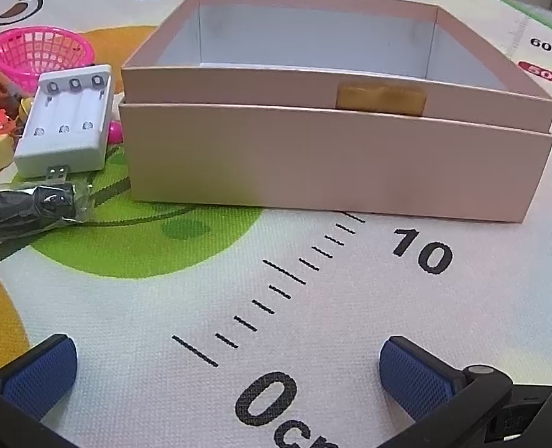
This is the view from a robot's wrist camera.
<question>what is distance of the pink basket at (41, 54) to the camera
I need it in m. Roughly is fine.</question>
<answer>0.32 m.</answer>
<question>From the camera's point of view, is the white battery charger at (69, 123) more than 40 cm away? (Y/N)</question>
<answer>N.</answer>
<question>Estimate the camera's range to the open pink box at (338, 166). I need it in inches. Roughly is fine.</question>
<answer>8 in.</answer>
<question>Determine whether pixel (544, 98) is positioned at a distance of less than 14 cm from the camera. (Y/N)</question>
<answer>N.</answer>
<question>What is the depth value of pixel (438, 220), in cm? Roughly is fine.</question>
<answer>21 cm.</answer>
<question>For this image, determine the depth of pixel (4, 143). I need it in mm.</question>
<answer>222 mm.</answer>
